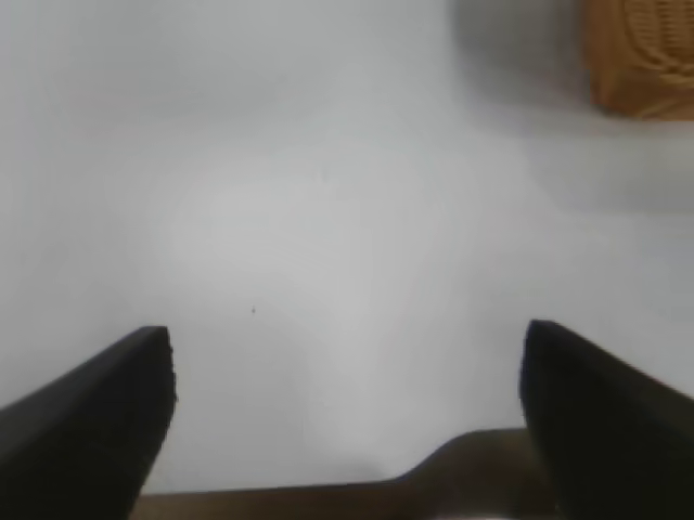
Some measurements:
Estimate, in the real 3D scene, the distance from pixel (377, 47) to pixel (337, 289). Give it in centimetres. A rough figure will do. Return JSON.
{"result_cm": 18}
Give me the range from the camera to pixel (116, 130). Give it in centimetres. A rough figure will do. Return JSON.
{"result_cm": 37}
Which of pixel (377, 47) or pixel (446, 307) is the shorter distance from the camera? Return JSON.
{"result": "pixel (446, 307)"}
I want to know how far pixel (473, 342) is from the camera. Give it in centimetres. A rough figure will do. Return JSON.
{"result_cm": 33}
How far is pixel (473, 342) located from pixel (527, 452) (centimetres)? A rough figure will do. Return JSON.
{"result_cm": 6}
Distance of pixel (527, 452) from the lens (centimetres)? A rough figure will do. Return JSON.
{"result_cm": 31}
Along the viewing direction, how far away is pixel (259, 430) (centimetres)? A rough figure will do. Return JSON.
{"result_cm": 31}
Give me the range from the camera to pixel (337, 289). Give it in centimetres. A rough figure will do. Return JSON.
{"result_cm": 34}
